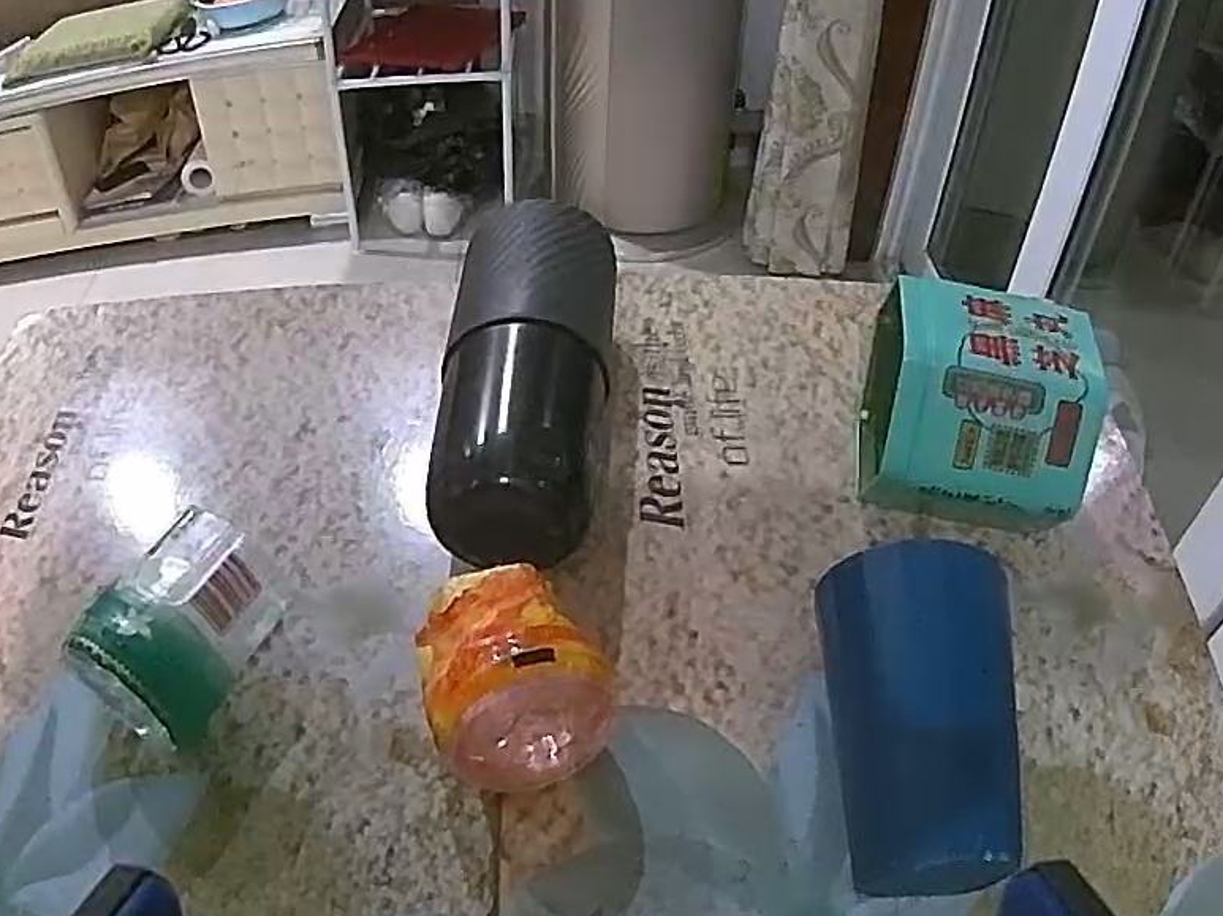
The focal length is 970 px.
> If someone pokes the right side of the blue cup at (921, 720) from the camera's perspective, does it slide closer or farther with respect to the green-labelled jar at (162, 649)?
Closer
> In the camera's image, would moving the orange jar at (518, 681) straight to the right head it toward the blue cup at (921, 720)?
Yes
